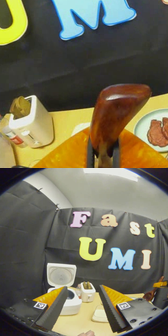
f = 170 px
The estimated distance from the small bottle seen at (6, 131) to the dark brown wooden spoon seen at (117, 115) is 66cm.
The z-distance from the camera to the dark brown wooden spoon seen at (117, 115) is 9cm.
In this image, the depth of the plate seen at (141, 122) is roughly 58cm.
